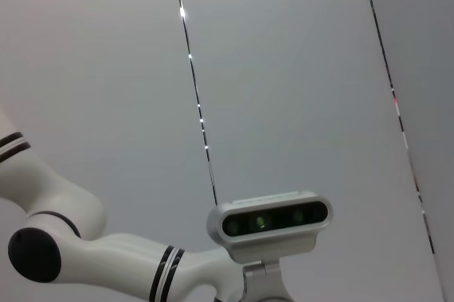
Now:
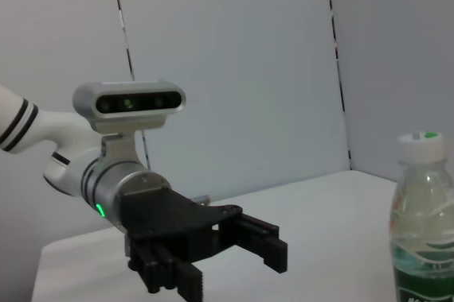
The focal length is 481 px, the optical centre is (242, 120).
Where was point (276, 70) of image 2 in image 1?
[362, 228]
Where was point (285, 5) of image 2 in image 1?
[365, 164]
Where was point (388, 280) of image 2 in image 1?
out of view
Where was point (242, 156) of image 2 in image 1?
out of view
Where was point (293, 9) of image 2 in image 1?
[374, 168]
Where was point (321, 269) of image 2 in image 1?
out of view
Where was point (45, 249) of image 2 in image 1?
out of view
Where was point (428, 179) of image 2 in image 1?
out of view
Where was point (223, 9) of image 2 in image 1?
[305, 172]
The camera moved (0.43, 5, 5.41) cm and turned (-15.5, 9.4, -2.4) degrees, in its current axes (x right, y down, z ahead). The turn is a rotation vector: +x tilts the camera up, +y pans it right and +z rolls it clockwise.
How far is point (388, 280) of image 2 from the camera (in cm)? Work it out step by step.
Match in image 1: out of view, so can't triangulate
Estimated depth ≈ 51.1 cm
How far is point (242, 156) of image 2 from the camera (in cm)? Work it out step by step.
Match in image 1: out of view, so can't triangulate
Estimated depth ≈ 92.2 cm
